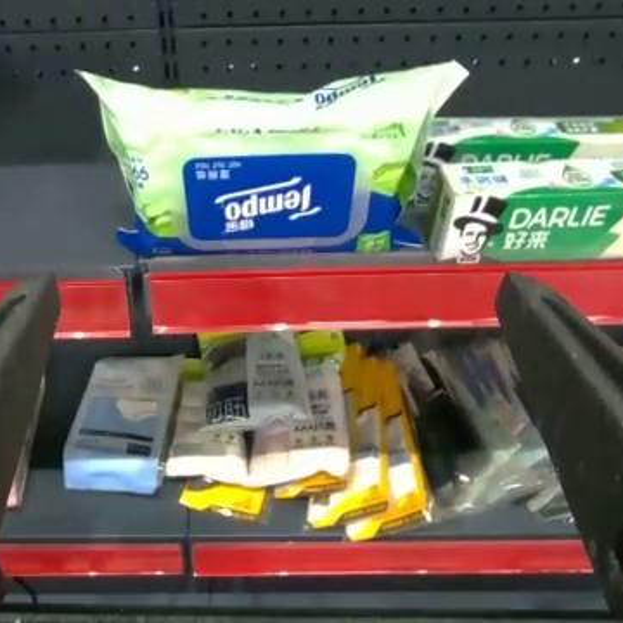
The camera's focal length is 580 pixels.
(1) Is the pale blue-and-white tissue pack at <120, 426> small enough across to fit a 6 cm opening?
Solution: no
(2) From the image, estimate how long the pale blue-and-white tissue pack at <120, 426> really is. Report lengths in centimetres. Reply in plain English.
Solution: The actual length of the pale blue-and-white tissue pack at <120, 426> is close to 17.9 cm.
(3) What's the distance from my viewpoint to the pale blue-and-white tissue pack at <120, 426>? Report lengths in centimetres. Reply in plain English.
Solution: The scene depth at the pale blue-and-white tissue pack at <120, 426> is 72.3 cm.
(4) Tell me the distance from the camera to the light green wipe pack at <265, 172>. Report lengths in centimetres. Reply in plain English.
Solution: The z-distance from the camera to the light green wipe pack at <265, 172> is 31.5 cm.
